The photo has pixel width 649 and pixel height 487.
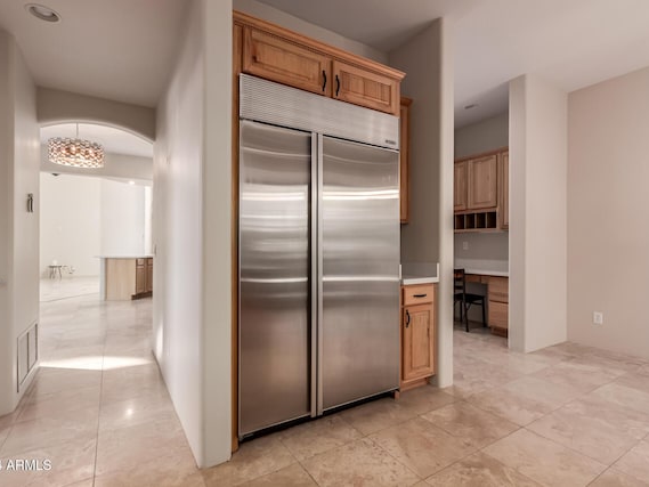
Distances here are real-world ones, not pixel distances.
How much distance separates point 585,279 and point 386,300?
2.99m

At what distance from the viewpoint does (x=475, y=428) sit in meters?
2.23

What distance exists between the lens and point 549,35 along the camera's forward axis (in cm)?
306

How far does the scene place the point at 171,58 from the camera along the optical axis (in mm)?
2846

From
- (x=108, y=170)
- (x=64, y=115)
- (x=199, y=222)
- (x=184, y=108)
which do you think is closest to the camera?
(x=199, y=222)

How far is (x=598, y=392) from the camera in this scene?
2752 mm

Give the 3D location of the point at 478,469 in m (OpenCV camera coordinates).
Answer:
(0.81, 1.19, 1.81)

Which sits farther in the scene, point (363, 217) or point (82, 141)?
point (82, 141)

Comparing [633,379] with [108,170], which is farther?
[108,170]

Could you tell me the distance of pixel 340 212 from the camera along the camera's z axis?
2.38 metres

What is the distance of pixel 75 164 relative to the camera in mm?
5161

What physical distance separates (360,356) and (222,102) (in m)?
1.87

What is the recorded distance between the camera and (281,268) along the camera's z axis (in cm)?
214

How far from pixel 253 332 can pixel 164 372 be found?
5.26 feet

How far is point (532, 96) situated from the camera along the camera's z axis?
3.81m

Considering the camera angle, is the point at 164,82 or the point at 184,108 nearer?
the point at 184,108

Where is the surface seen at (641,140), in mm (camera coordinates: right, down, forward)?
(3361, -1087, 3578)

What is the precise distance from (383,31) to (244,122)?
1.83 metres

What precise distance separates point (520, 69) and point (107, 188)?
29.4ft

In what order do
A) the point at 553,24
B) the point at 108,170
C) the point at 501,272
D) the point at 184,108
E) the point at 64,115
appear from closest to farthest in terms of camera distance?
the point at 184,108
the point at 553,24
the point at 64,115
the point at 501,272
the point at 108,170

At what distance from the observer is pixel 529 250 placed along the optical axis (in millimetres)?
3798

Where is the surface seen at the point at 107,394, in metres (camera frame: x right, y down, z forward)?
(-1.76, 1.23, 2.89)

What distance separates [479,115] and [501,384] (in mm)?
3766
